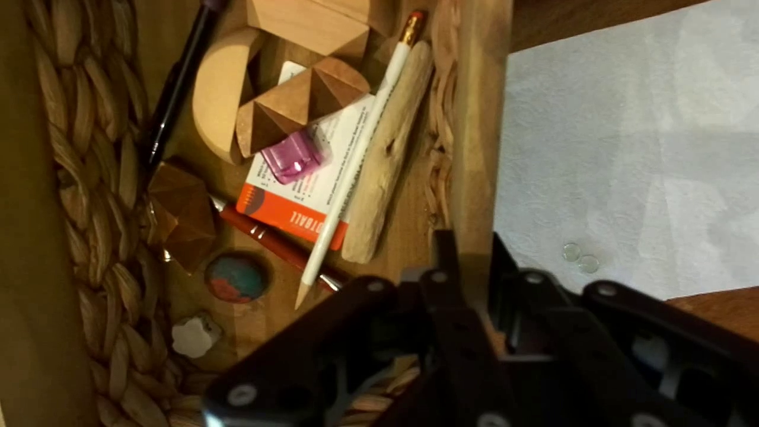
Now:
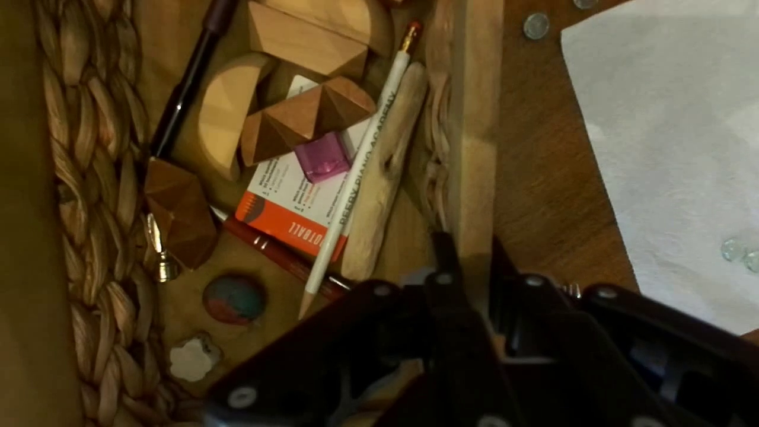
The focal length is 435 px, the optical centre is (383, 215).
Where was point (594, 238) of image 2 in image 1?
hidden
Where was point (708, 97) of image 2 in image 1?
[569, 136]
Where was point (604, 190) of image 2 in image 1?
hidden
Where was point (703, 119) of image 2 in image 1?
[562, 153]
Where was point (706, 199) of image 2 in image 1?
[556, 215]
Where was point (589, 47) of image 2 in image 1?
hidden
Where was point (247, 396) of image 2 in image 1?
on the gripper
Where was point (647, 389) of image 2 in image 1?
on the gripper
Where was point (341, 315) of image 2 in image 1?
on the gripper
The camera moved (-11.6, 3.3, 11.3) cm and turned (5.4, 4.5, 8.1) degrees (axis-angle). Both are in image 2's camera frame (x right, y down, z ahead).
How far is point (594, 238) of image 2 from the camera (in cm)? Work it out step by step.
Match in image 1: hidden, so can't triangulate
Estimated depth ≈ 36.1 cm
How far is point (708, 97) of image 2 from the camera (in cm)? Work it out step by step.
Match in image 1: (569, 136)
Lens distortion: small
With the camera's turn undone = (569, 136) rotated by (-5.4, -4.5, -8.1) degrees = (518, 157)
Shift in x = 518 - 708 = -190 px
Pixels from centre = 518 - 383 = 135 px
Depth = (focal length · move right - pixels from centre · move ahead) / shift = (435 · (-11.6) - 135 · 11.3) / (-190) = (-5046 - 1525.5) / (-190) = -6571.5 / (-190) = 34.6 cm
